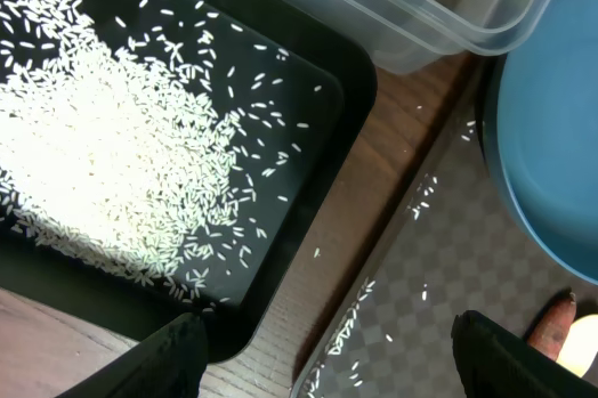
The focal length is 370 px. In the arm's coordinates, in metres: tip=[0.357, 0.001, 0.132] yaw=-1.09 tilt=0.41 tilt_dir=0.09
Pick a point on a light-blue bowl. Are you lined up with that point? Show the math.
Light-blue bowl: pixel (587, 151)
Where the gripper would land: (291, 247)
Offset right in the image ≈ 0.204 m
Offset up in the image ≈ 0.058 m
Image right, in the arm's axes = (cos(yaw), sin(yaw)) = (cos(-1.09), sin(-1.09)) = (0.462, -0.887)
Image up, in the arm's axes = (-sin(yaw), cos(yaw)) = (0.887, 0.462)
Move = offset right · image right + offset up · image up = 0.204 · (0.462, -0.887) + 0.058 · (0.887, 0.462) = (0.146, -0.154) m
New position = tip + move = (0.357, 0.001) + (0.146, -0.154) = (0.503, -0.153) m
Distance to move = √(0.146² + (-0.154)²) = 0.212 m
Lined up (within 0.02 m)? 0.212 ≥ 0.02, so no
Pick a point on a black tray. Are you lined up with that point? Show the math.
Black tray: pixel (328, 63)
Where the gripper would land: (291, 247)
Offset right in the image ≈ 0.022 m
Offset up in the image ≈ 0.105 m
Image right, in the arm's axes = (cos(yaw), sin(yaw)) = (cos(-1.09), sin(-1.09)) = (0.462, -0.887)
Image up, in the arm's axes = (-sin(yaw), cos(yaw)) = (0.887, 0.462)
Move = offset right · image right + offset up · image up = 0.022 · (0.462, -0.887) + 0.105 · (0.887, 0.462) = (0.103, 0.029) m
New position = tip + move = (0.357, 0.001) + (0.103, 0.029) = (0.460, 0.030) m
Distance to move = √(0.103² + 0.029²) = 0.107 m
Lined up (within 0.02 m)? 0.107 ≥ 0.02, so no
